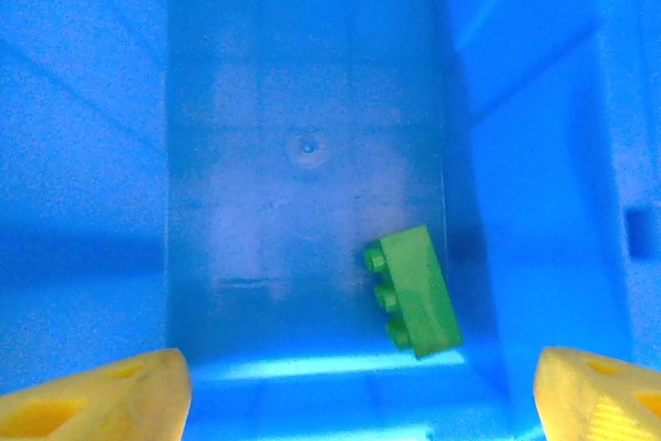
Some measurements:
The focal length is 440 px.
side-to-side offset of the green lego at (412,293) from fingertips
No need to be exact. right: 0.02 metres
From the fingertips, how far forward (along the gripper axis) is the green lego at (412,293)? No need to be exact. 0.07 metres
